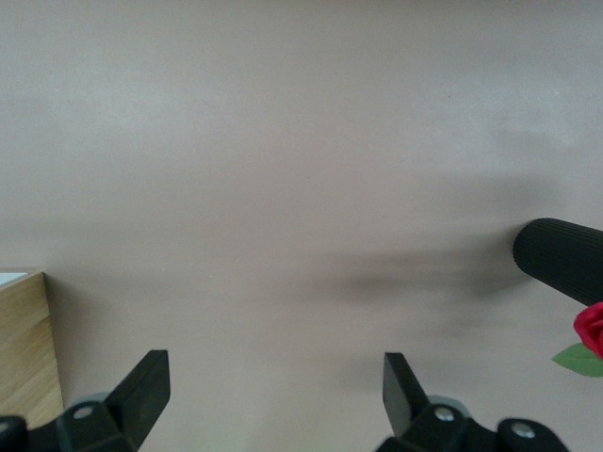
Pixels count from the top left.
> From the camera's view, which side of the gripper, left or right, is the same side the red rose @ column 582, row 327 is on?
right
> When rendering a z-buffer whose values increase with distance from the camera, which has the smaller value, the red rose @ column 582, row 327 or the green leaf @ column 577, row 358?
the red rose
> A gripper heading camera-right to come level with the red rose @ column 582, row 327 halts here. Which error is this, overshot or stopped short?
stopped short
